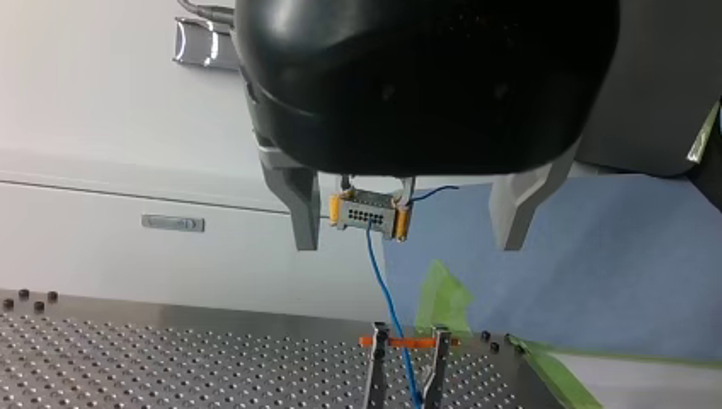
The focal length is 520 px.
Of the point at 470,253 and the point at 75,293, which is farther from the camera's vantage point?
the point at 75,293

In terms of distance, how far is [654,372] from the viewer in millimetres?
615

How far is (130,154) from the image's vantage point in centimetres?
123.2

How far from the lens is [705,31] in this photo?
1.015m

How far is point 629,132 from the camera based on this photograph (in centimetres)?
113.4

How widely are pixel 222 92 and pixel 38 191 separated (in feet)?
1.481

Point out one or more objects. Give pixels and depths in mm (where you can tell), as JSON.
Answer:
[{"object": "post", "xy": [436, 365], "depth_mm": 203}, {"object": "orange clip", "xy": [407, 341]}, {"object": "blue mat", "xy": [613, 273], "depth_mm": 884}]

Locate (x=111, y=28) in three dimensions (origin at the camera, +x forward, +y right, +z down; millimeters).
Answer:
(1173, -576, -435)

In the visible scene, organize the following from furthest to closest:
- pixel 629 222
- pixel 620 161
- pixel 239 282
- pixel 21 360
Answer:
pixel 620 161, pixel 239 282, pixel 629 222, pixel 21 360

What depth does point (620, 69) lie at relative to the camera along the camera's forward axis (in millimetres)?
1157

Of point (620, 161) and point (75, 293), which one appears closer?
point (75, 293)

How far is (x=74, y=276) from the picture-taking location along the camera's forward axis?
3.374 feet

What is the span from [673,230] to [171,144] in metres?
1.090

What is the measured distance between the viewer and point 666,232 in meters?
0.953

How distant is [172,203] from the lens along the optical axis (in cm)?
101.9

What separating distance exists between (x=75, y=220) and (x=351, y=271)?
0.547 m

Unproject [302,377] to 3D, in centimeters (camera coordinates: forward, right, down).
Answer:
(47.9, -6.0, 14.5)

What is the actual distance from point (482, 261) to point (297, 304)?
39.7 centimetres
